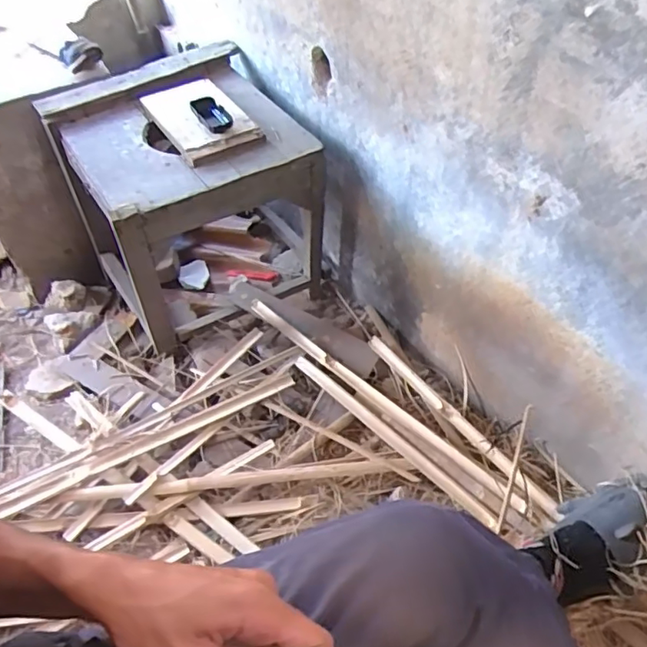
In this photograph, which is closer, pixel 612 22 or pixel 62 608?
pixel 62 608

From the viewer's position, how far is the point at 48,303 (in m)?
1.362

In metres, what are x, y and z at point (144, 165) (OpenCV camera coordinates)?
(-0.334, -0.294, 1.049)

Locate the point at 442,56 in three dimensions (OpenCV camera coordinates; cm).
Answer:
(17.4, -38.9, 82.2)

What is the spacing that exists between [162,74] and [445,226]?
73.5cm

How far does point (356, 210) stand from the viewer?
1.197m

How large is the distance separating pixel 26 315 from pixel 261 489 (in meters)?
0.744

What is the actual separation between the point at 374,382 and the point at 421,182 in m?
0.430

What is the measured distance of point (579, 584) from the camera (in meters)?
0.833

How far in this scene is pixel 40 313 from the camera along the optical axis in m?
1.354

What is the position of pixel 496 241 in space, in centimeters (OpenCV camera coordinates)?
(27.9, -13.2, 91.4)

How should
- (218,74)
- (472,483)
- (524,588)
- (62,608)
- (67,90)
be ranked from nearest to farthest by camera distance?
1. (62,608)
2. (524,588)
3. (472,483)
4. (67,90)
5. (218,74)

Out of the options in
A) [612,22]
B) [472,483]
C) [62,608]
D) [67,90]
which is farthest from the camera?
[67,90]

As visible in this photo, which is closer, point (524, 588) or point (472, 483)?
point (524, 588)

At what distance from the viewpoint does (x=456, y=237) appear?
99.7cm

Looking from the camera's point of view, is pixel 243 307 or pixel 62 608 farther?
pixel 243 307

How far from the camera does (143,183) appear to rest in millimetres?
1002

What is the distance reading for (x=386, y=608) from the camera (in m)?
0.411

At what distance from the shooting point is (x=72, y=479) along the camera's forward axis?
3.377 ft

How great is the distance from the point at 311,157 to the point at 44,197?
24.42 inches

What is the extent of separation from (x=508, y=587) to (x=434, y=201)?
68.7cm

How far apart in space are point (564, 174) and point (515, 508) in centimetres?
55.5

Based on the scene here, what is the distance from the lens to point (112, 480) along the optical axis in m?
1.045
